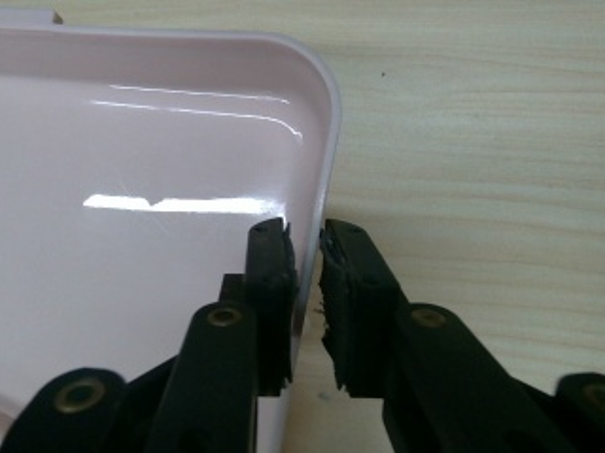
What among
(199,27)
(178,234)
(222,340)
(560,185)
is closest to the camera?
(222,340)

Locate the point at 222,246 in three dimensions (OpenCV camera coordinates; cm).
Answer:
(-3.4, 0.8, 17.0)

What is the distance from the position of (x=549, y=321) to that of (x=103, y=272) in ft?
0.649

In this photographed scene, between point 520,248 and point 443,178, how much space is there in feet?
0.151

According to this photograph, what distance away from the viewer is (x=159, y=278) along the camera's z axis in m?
0.171

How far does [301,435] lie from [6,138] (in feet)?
0.660

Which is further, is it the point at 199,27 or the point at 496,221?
the point at 199,27

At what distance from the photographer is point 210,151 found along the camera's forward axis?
173mm

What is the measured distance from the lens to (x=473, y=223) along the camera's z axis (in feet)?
0.646

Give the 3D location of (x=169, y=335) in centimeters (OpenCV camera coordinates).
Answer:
(-5.6, 4.6, 16.9)

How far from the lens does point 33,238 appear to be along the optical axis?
0.179 meters

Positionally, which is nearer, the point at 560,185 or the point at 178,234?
the point at 178,234

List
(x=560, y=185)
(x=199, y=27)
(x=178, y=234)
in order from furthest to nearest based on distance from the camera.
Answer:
(x=199, y=27) > (x=560, y=185) > (x=178, y=234)

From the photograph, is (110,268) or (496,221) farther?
(496,221)

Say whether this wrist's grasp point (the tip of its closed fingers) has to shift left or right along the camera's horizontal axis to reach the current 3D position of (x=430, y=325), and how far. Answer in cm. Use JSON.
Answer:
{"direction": "right", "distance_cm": 2.2}

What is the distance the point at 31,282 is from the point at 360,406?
0.164 metres

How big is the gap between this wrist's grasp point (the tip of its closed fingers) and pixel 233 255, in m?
0.063

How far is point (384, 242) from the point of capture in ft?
0.663

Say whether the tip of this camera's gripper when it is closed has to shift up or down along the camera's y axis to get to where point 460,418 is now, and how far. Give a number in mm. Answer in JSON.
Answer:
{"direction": "down", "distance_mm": 17}

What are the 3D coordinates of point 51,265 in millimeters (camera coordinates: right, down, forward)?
(-113, 18, 177)

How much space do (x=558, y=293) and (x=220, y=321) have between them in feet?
0.571

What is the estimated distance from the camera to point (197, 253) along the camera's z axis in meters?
0.171

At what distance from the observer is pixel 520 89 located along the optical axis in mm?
198

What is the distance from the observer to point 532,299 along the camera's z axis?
7.54 inches

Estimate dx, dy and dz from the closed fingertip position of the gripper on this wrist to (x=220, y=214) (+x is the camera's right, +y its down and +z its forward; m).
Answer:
(-0.034, -0.012, 0.058)

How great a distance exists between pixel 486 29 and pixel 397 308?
0.591 ft

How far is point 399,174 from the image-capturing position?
0.203m
